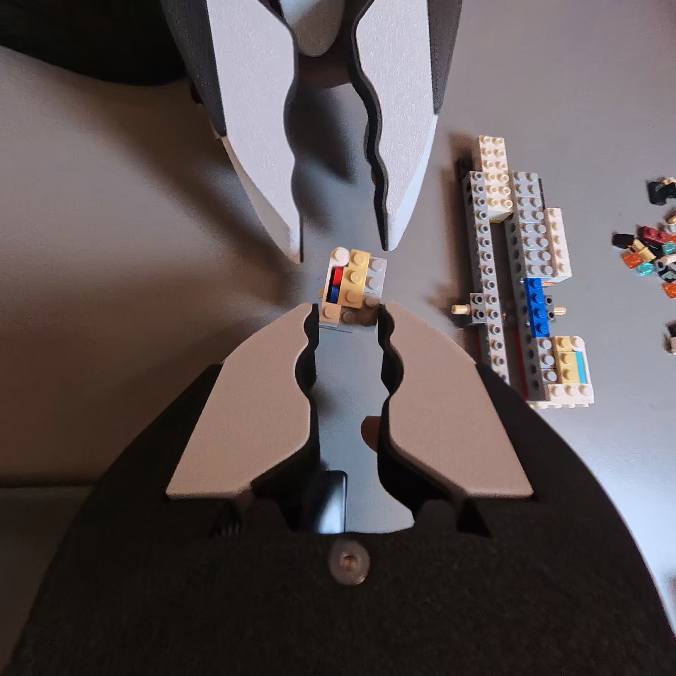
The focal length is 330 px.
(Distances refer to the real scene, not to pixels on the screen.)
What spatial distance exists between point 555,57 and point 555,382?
0.234 metres

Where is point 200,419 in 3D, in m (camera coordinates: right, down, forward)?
(-0.031, 0.018, 0.079)

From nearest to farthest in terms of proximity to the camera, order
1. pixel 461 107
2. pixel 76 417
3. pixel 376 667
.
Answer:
pixel 376 667 → pixel 76 417 → pixel 461 107

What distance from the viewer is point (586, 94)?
0.727 ft

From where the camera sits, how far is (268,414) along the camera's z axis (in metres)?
0.080

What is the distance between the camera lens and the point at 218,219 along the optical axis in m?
0.175

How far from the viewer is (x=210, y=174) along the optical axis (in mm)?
179

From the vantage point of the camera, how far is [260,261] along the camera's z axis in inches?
6.84

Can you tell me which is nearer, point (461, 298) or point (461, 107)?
point (461, 298)

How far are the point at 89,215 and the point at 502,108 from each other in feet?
0.823

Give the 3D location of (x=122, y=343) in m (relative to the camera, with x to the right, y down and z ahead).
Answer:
(-0.099, 0.002, 0.159)

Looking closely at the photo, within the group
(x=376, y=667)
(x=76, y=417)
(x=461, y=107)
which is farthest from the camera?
(x=461, y=107)

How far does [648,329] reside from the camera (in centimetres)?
19.5

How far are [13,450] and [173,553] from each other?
0.464ft

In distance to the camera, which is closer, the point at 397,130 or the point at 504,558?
the point at 504,558

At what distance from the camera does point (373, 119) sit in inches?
5.10

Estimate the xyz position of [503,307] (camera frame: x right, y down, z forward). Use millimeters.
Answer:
(93, -18, 182)

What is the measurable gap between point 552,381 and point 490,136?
0.157 m

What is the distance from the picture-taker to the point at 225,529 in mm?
63

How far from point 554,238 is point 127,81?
24.5 centimetres

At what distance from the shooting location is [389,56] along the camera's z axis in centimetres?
11.5

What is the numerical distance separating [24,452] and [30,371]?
34 mm
